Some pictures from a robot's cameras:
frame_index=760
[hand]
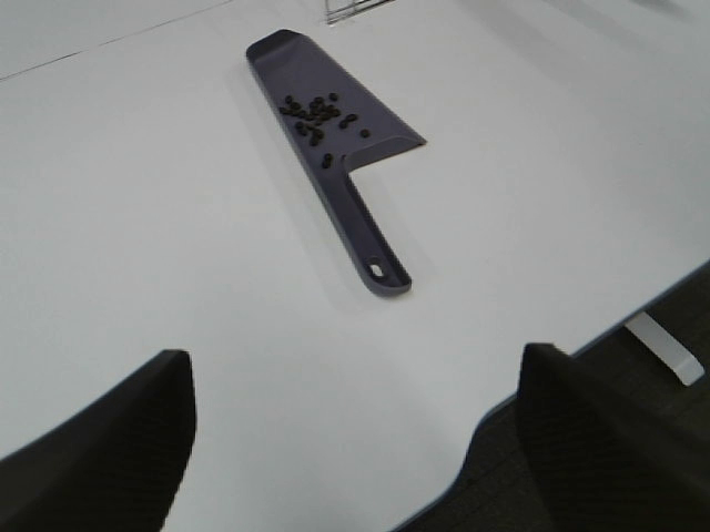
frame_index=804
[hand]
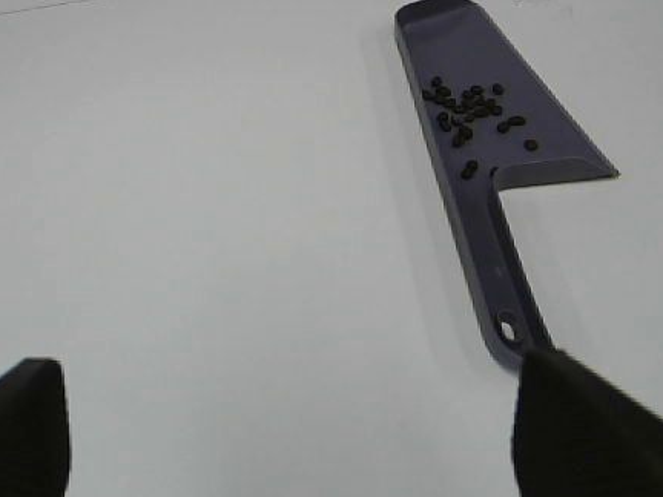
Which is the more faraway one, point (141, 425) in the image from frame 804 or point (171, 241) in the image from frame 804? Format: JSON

{"estimate": "point (171, 241) in the image from frame 804"}

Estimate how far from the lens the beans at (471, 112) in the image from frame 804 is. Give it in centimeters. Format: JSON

{"estimate_cm": 50.9}

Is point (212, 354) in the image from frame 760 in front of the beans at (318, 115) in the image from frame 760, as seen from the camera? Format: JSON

{"estimate": true}

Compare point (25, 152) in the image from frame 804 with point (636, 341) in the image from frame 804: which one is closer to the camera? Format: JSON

{"estimate": "point (636, 341) in the image from frame 804"}

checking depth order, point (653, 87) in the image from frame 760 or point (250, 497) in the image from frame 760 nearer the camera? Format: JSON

{"estimate": "point (250, 497) in the image from frame 760"}

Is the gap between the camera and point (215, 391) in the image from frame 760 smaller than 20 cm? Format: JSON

{"estimate": false}

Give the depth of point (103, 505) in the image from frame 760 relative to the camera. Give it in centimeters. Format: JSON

{"estimate_cm": 7.9}

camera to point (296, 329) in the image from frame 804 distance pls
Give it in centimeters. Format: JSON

{"estimate_cm": 41.4}

